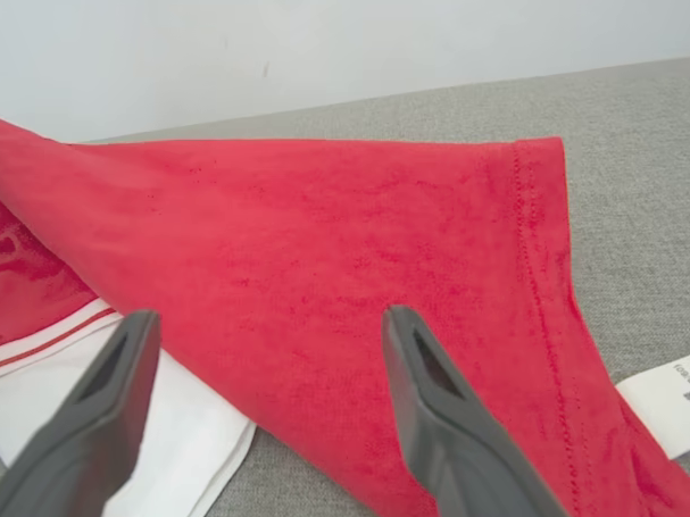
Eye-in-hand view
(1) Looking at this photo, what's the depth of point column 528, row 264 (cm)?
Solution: 20.8 cm
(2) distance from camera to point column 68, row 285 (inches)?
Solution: 10.2 in
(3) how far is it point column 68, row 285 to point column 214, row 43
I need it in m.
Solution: 0.393 m
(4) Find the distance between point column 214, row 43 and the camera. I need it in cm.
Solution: 57.6 cm
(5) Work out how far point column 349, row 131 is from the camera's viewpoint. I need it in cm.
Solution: 38.2 cm
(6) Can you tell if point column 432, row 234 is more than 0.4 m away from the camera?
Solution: no
